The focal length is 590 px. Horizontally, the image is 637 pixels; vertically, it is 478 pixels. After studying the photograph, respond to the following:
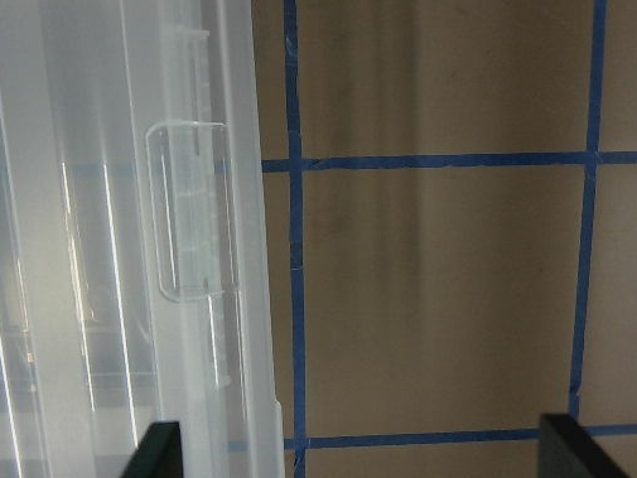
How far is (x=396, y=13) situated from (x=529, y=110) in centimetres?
12.9

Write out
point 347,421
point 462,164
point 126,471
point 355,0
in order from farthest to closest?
point 347,421 > point 462,164 > point 355,0 > point 126,471

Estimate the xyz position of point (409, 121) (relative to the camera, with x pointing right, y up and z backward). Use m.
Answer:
(0.071, 0.092, -0.458)

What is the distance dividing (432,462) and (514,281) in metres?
0.174

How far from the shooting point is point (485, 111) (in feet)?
1.505

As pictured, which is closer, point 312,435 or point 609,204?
point 609,204

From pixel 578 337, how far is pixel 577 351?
0.012 metres

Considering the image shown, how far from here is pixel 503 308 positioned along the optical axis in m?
0.493

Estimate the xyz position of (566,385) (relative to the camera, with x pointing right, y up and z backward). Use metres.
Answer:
(0.213, -0.126, -0.510)

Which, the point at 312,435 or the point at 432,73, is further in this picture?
the point at 312,435

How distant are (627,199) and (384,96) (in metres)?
0.217

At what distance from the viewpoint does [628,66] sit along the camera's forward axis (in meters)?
0.456

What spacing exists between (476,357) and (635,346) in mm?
137

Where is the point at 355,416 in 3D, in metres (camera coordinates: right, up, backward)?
(0.031, -0.152, -0.508)

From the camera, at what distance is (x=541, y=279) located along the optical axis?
48.9 cm

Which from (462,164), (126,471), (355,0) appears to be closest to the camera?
(126,471)

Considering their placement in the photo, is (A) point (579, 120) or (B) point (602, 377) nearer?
(A) point (579, 120)

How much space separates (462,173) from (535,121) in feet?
0.228

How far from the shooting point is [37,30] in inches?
15.80

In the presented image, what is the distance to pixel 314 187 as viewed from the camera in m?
0.466

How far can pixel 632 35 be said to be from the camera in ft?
1.479

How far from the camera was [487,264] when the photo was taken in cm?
48.5

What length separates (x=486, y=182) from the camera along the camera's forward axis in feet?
1.544
